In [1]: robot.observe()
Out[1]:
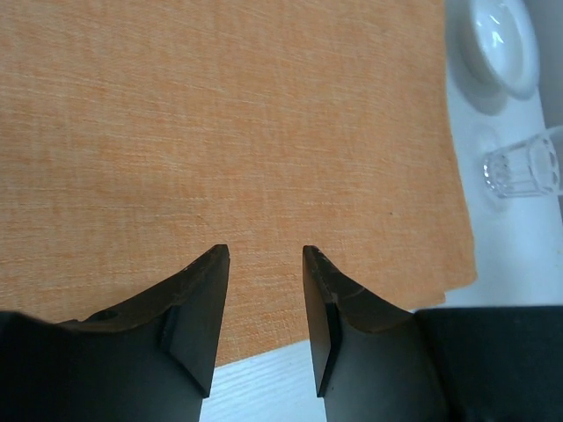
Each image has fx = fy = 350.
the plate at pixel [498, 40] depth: 46.3 centimetres
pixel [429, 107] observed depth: 35.2 centimetres
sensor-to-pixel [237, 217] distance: 22.7 centimetres
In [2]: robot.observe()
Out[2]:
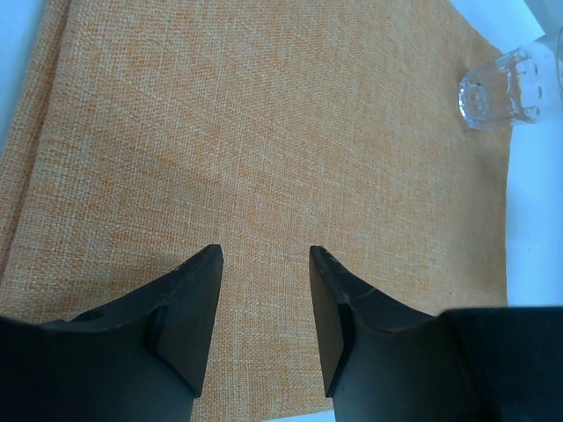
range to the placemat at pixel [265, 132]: 20.7 centimetres
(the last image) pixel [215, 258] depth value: 13.8 centimetres
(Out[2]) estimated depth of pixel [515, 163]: 46.5 centimetres
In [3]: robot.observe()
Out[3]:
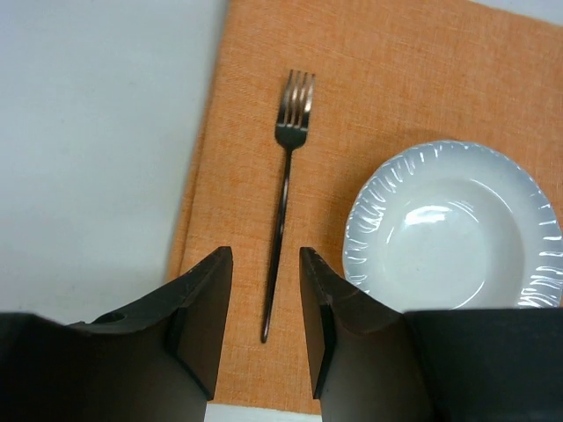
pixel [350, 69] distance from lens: 29.3 centimetres
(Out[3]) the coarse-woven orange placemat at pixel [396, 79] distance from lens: 29.9 centimetres
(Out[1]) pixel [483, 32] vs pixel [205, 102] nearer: Pixel [205, 102]
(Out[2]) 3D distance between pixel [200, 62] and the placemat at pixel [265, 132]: 5.2 centimetres
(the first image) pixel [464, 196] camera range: 36.0 centimetres
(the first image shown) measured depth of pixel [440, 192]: 34.2 centimetres
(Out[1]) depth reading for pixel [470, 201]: 39.6 centimetres
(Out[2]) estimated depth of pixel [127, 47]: 15.1 centimetres
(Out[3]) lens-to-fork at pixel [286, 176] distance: 27.8 centimetres
